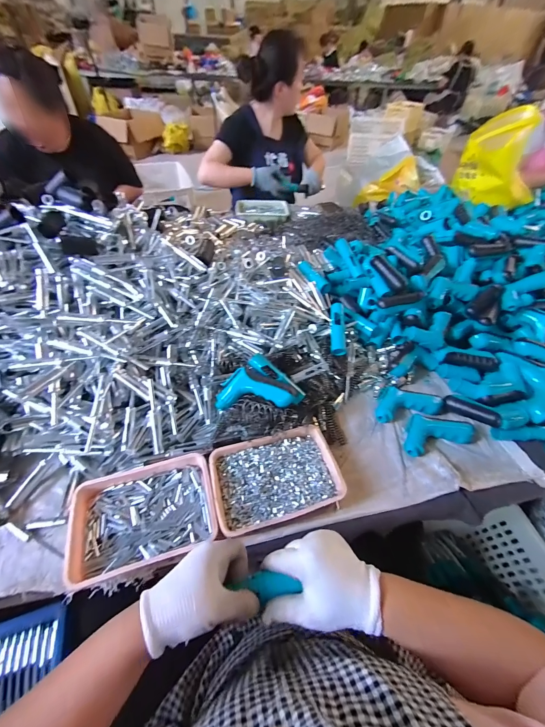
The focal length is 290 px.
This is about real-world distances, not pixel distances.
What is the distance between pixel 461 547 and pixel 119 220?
1.326m

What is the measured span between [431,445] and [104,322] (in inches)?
26.52

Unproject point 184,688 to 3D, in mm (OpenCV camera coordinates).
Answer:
(-125, 462, 411)

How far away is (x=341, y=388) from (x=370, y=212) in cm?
96.5

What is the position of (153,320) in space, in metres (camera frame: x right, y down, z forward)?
(-0.244, -0.087, 0.596)

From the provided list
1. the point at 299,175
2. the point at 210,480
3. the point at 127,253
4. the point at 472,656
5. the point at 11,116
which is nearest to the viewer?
the point at 472,656

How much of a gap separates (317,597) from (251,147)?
1621mm

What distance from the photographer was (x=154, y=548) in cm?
41.6

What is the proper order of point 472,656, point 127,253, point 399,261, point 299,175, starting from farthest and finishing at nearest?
1. point 299,175
2. point 399,261
3. point 127,253
4. point 472,656

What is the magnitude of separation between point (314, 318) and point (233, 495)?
0.399 m

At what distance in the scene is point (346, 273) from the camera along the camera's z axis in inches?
31.48

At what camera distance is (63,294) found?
0.556 metres

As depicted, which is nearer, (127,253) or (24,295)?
(24,295)

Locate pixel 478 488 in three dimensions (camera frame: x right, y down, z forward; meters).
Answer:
(0.353, 0.215, 0.505)

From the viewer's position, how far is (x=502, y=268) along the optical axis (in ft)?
2.523

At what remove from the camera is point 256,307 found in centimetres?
61.8

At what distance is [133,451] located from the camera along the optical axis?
49.1 centimetres

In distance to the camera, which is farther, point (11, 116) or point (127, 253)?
point (11, 116)

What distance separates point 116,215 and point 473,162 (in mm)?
1169

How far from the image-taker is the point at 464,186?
110.0cm

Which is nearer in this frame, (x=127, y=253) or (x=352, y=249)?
(x=127, y=253)

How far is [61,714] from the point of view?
239 mm

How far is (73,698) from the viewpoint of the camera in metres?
0.248
